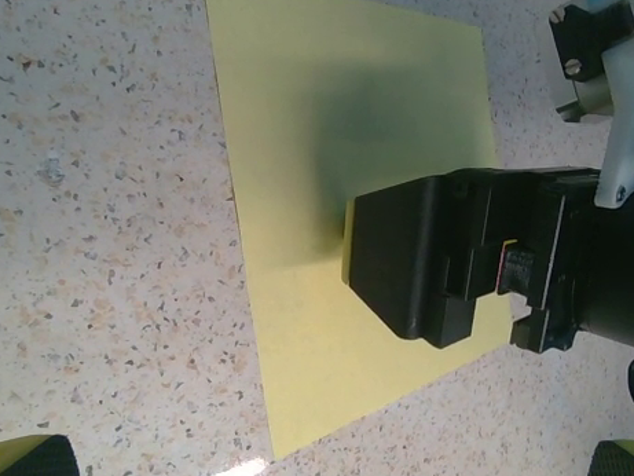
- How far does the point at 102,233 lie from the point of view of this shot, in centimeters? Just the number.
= 17.4
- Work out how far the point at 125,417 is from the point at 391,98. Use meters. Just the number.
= 0.192
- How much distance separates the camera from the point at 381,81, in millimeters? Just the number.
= 270
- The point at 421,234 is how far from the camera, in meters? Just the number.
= 0.184
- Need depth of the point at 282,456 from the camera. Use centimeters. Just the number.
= 21.6
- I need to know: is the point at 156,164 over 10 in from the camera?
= No
